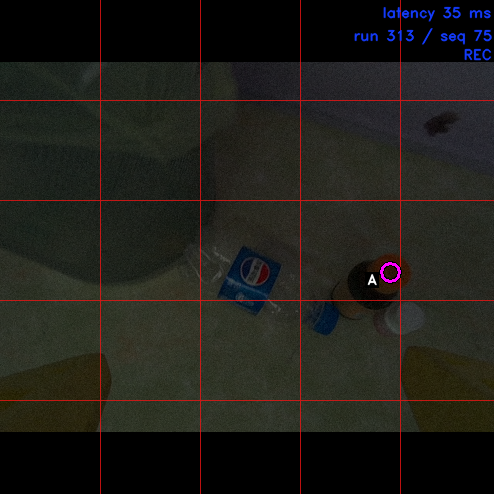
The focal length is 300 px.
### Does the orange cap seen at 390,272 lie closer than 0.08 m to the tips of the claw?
No

